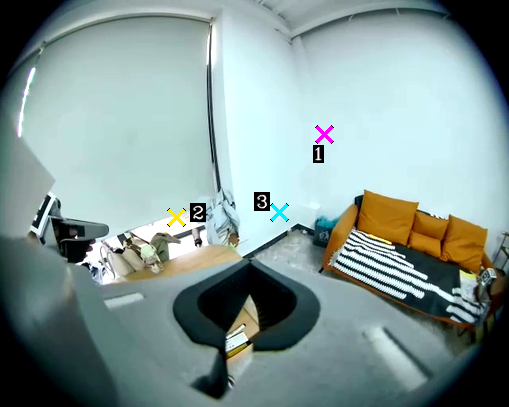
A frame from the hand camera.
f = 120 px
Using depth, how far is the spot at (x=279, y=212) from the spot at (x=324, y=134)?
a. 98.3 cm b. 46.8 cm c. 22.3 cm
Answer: a
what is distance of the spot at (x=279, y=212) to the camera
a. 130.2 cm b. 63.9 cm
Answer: a
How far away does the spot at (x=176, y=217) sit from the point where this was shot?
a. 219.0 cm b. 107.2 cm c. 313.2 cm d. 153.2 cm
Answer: b
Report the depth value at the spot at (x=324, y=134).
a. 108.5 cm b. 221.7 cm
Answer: a
